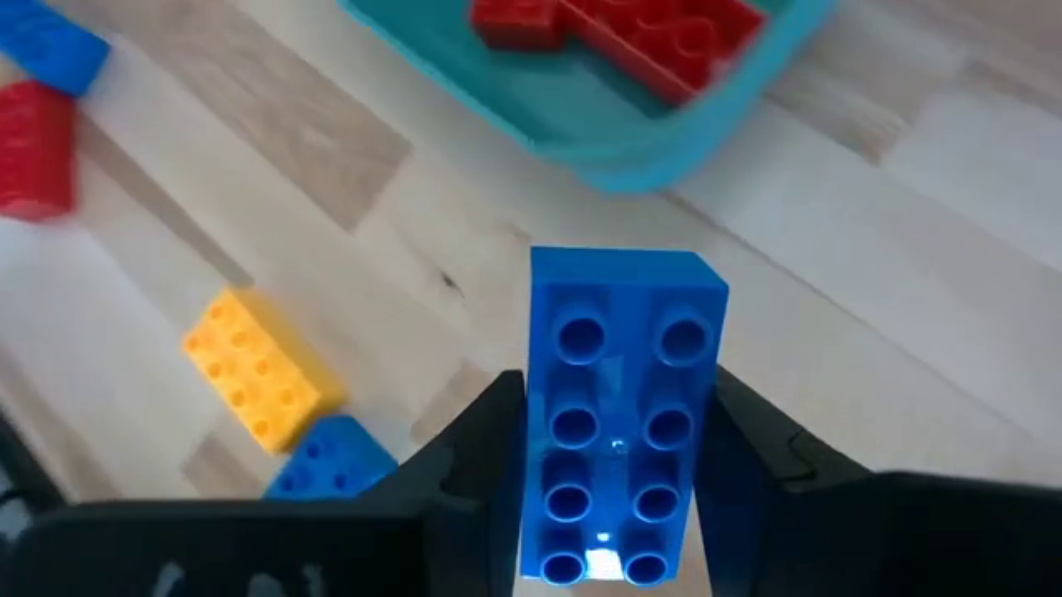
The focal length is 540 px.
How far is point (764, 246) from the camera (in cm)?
18.1
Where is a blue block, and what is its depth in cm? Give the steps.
Position in the image: (628, 305)
Edge pixels: (529, 414), (703, 421)
Size in the image = sqrt((703 - 529)^2 + (421 - 414)^2) = 174 px
Real size ≈ 2.9 cm
Distance from the camera = focal length * real size / size in the image = 540 * 2.9 / 174 = 9.0 cm
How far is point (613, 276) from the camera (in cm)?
9.0
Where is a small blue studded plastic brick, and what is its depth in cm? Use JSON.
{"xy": [57, 50], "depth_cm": 25.6}
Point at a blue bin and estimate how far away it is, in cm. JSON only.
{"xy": [573, 108], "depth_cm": 19.8}
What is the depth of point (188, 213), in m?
0.252
